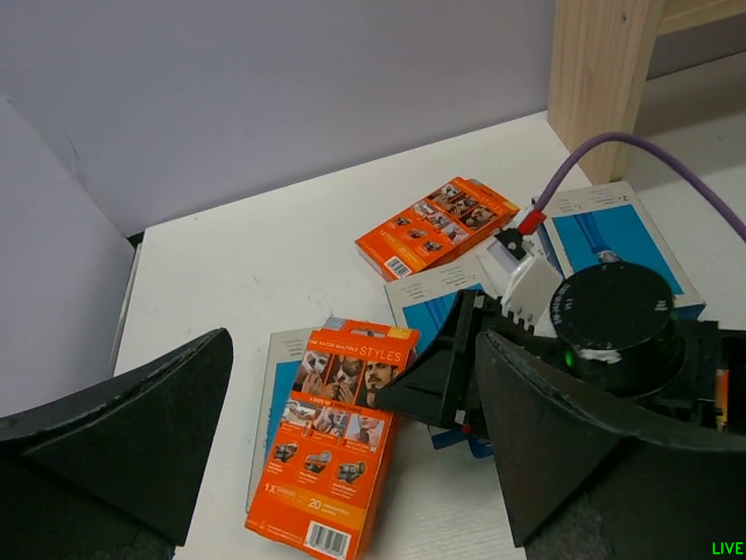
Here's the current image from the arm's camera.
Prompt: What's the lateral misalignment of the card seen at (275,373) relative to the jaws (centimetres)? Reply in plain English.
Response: Roughly 9.7 cm to the left for the card seen at (275,373).

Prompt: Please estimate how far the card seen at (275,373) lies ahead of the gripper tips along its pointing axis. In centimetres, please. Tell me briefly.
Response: About 15.0 cm, forward only.

